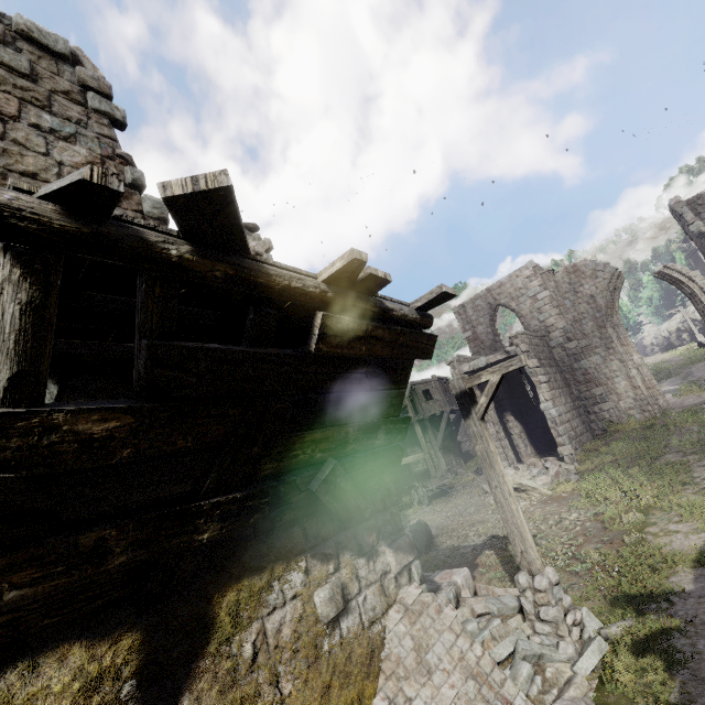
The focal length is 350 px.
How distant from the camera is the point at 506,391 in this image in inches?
862

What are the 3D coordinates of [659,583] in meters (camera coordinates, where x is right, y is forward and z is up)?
(5.55, 6.38, -4.18)

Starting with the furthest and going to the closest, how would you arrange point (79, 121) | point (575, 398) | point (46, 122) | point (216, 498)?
1. point (575, 398)
2. point (79, 121)
3. point (46, 122)
4. point (216, 498)

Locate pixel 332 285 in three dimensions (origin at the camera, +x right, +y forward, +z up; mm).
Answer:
(-234, 4043, 764)

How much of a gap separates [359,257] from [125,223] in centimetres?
206

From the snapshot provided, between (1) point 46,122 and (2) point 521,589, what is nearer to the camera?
(1) point 46,122

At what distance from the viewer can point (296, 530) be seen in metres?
4.68

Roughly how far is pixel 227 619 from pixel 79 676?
49.1 inches

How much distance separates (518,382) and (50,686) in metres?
23.4

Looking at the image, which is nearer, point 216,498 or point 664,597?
point 216,498

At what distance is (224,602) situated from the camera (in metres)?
3.70

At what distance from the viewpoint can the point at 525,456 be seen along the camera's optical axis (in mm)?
20047

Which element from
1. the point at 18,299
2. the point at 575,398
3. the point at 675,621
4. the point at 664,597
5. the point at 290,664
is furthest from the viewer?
the point at 575,398

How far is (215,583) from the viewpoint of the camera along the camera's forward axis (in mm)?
3719

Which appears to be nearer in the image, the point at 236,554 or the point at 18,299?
the point at 18,299

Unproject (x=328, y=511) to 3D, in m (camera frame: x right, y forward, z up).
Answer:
(-0.35, 5.18, -2.34)

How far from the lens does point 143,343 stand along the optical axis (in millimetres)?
2719

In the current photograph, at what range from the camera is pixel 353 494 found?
5.20m

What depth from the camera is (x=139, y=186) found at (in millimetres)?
5141

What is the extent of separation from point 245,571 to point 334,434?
184cm

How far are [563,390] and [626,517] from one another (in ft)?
35.0

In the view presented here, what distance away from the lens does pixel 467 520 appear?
14203 mm

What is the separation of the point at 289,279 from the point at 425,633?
17.3 ft
